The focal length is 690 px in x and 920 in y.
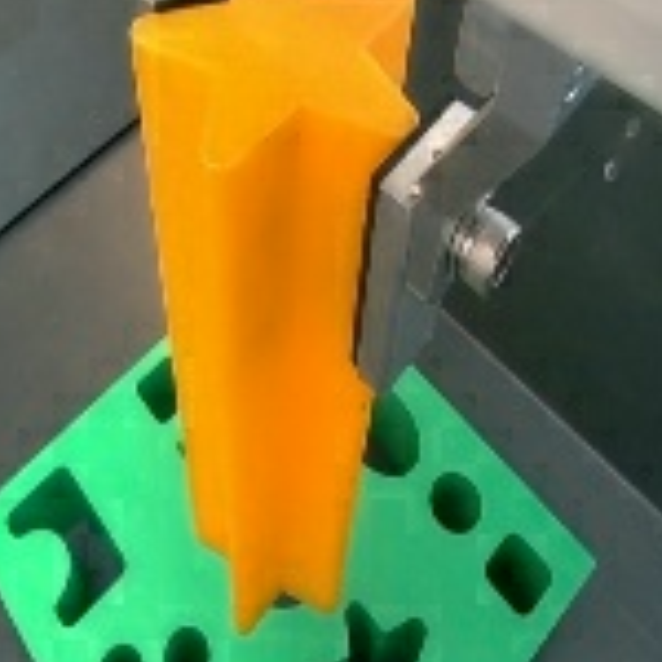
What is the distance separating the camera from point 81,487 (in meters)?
0.351

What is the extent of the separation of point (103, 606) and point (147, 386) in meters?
0.102

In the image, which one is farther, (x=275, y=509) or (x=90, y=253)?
(x=90, y=253)

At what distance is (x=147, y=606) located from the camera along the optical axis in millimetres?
324

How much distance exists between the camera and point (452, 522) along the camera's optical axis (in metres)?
0.394

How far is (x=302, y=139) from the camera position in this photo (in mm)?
123

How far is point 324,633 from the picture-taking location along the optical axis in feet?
1.066

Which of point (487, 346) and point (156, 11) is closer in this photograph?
point (156, 11)

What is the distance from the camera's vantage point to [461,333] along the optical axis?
473 millimetres

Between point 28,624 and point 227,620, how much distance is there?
3.83 inches

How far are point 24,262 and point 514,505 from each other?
352 mm

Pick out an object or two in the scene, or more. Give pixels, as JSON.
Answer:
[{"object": "prism", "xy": [267, 271]}]

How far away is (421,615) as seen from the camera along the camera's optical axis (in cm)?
33.3

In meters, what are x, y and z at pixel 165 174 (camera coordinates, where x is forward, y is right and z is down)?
(0.138, -0.033, -0.024)

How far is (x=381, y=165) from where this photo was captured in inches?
4.72

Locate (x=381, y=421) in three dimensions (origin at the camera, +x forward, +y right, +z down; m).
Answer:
(0.414, 0.029, 0.041)

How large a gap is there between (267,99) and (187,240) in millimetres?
33

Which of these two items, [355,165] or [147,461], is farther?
[147,461]
